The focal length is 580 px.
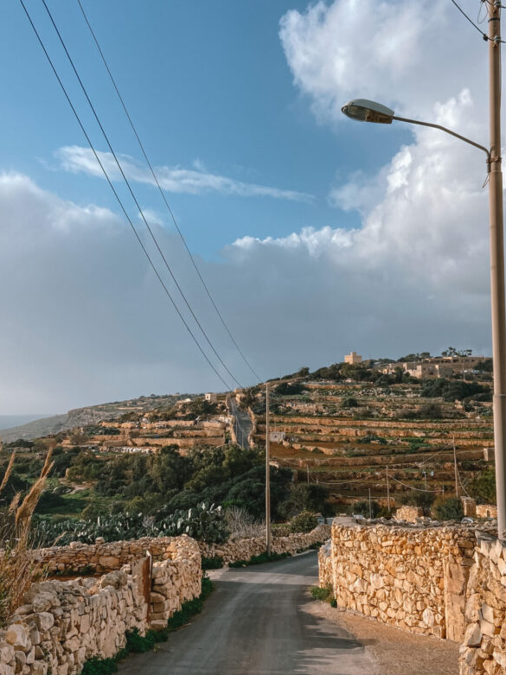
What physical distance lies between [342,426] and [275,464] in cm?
1721

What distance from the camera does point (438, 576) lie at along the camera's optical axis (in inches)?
417

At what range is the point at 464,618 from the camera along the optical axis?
32.4 ft

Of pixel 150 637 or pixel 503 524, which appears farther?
pixel 150 637

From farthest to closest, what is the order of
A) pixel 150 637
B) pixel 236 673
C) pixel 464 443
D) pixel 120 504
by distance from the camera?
pixel 464 443 → pixel 120 504 → pixel 150 637 → pixel 236 673

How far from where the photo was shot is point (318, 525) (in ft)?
121

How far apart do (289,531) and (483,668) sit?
3137 centimetres

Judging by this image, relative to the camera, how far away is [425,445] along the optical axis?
56123mm

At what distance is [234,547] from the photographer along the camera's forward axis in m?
26.7

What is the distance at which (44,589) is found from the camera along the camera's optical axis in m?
7.57

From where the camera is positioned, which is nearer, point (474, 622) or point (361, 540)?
point (474, 622)

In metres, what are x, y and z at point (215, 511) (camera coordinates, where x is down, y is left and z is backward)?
(8.46, 1.79, -27.93)

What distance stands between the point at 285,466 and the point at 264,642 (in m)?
42.3

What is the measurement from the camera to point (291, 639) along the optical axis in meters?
10.8

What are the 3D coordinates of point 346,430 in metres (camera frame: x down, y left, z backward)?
(10.71, -10.66, -65.26)

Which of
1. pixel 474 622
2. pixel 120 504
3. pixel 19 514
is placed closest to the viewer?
pixel 474 622

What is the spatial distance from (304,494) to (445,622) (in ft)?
114

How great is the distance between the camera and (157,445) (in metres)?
68.5

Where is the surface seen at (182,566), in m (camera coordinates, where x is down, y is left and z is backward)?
(5.42, 1.66, -13.57)

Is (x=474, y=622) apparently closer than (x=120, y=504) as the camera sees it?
Yes

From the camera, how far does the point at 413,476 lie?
47.2m

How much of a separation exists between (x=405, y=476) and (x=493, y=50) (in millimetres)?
44632

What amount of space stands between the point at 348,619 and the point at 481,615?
347 inches
